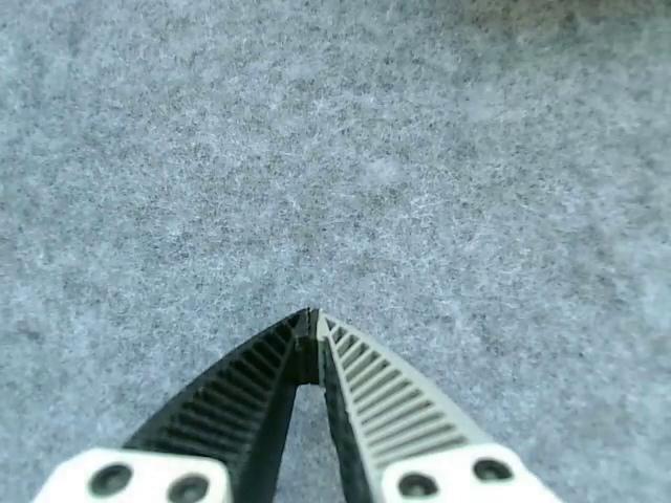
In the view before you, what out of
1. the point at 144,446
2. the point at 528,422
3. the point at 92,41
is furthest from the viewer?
the point at 92,41

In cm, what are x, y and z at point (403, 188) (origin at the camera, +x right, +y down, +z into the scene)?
(1.9, -1.8, 13.5)

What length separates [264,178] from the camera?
140 mm

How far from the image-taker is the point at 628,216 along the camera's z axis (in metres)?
0.128

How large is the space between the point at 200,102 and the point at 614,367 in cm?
13.9

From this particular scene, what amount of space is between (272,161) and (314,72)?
1.14 inches

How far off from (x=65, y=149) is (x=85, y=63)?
2.8cm

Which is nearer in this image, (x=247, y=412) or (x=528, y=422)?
(x=247, y=412)

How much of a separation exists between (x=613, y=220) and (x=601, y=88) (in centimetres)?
3.7

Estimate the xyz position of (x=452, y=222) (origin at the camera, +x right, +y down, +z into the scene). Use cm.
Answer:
(3.3, -0.8, 13.3)

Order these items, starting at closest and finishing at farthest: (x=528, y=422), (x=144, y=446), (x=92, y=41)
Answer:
(x=144, y=446) < (x=528, y=422) < (x=92, y=41)

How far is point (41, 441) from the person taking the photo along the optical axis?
0.143 metres

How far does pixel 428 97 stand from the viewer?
136 millimetres

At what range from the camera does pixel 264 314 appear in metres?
0.137

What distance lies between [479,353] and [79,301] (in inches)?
4.67

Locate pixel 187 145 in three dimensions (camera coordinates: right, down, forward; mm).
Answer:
(-45, -32, 143)

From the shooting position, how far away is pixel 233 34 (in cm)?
14.3

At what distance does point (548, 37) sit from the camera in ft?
0.437

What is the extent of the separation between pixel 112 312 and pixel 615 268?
144 mm

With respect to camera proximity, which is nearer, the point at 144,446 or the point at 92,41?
the point at 144,446

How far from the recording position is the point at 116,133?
0.146 m

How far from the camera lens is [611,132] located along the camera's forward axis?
13.0 centimetres
